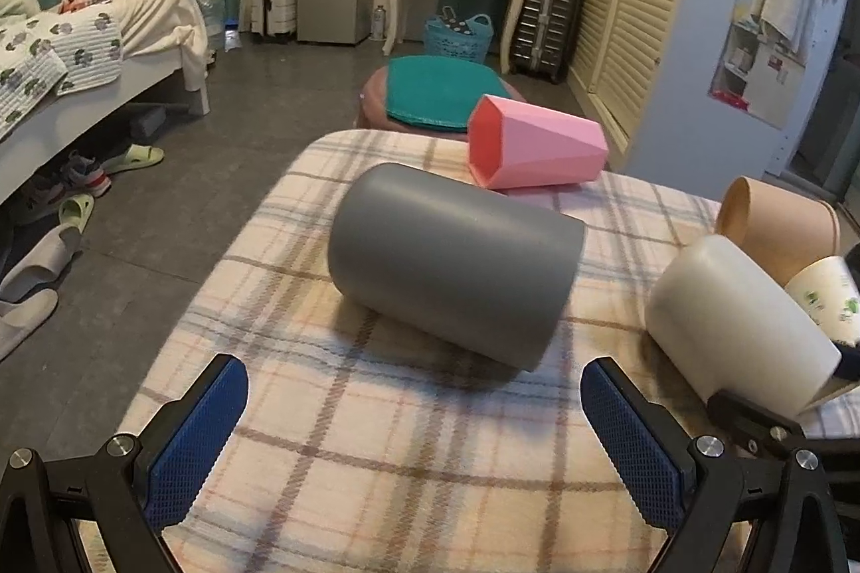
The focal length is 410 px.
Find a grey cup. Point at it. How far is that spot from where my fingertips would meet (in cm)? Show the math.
Where the fingertips would meet: at (412, 349), depth: about 13.1 cm
Grey cup: at (455, 261), depth: about 15.3 cm
Forward = object depth - fingertip depth = 15.3 - 13.1 = 2.2 cm
Right of the fingertips: about 1.6 cm
Down from the fingertips: about -2.8 cm
Straight-line distance = sqrt(forward^2 + right^2 + down^2) = sqrt(2.2^2 + 1.6^2 + (-2.8)^2) = 3.9 cm
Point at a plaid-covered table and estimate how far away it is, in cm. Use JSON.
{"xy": [402, 487], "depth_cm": 13.7}
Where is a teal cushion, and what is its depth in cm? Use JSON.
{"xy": [435, 95], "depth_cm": 54.8}
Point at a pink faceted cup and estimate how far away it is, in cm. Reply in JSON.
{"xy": [534, 151], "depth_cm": 26.5}
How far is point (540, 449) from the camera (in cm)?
15.2
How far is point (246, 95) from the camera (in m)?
1.661
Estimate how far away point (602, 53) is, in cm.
167.9
